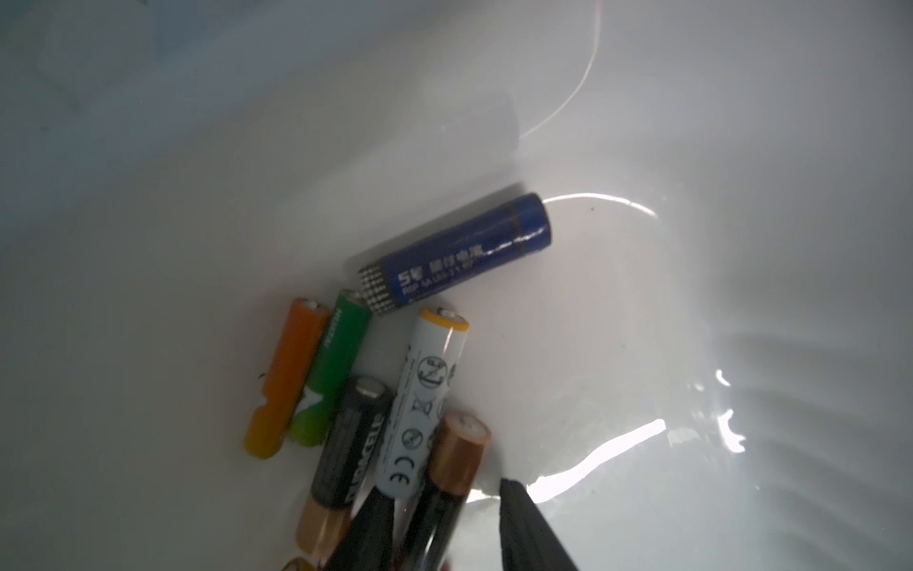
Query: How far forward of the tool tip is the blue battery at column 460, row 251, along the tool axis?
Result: 12 millimetres
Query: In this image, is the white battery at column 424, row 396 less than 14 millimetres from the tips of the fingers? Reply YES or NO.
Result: NO
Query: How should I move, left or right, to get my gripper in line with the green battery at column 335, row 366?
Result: Left
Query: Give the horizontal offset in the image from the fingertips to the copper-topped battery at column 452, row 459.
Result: 1 millimetre right
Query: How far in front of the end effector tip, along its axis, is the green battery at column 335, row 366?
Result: 7 millimetres
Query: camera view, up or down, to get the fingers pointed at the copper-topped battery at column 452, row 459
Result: Up
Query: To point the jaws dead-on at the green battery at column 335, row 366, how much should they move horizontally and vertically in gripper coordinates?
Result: 31 millimetres left, 34 millimetres up
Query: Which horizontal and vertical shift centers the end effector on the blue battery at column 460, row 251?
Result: 3 millimetres right, 62 millimetres up
